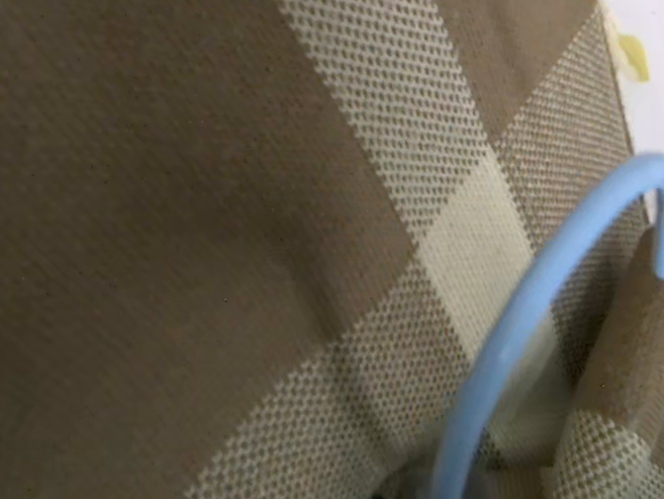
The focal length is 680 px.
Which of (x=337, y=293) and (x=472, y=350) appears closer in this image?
(x=337, y=293)

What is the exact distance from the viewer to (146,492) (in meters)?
0.12

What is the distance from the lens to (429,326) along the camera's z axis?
6.11 inches

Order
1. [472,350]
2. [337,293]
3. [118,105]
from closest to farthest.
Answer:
1. [118,105]
2. [337,293]
3. [472,350]

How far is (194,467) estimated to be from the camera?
129 mm

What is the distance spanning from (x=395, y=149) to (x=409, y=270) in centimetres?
2.6

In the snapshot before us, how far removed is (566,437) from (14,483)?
0.12 metres

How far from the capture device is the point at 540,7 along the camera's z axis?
15.4cm

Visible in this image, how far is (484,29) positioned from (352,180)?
0.05m

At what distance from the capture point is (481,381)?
0.10m

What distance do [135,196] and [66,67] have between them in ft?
0.07

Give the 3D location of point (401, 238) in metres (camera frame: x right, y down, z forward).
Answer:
(0.015, -0.003, 0.143)

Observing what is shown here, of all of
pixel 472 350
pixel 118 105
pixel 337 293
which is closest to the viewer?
pixel 118 105

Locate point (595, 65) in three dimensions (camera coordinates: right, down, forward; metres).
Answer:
(0.073, -0.048, 0.176)

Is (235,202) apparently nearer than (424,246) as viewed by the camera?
Yes

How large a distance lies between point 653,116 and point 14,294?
0.24 metres

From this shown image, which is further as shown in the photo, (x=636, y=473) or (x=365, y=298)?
(x=636, y=473)

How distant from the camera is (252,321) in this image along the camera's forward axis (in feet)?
0.42

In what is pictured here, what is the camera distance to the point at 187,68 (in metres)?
0.11

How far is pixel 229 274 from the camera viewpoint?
4.81 inches

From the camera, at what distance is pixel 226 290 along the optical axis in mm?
122

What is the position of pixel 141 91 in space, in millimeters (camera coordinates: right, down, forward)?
(-28, -23, 105)
